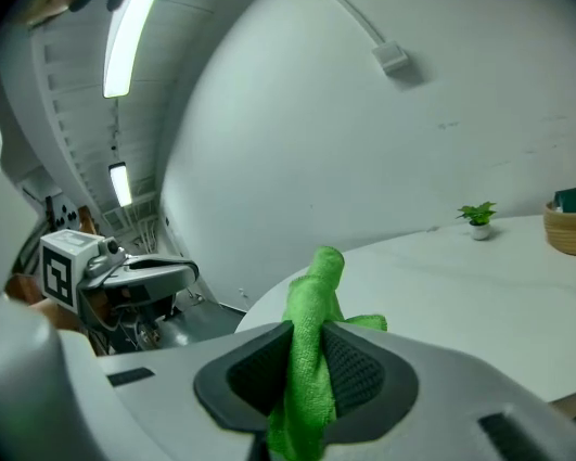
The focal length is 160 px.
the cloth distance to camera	88 millimeters
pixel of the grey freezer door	No grey freezer door in view
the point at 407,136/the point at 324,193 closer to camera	The point at 407,136
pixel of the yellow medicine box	Yellow medicine box not visible
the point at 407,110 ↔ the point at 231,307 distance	2704 millimeters
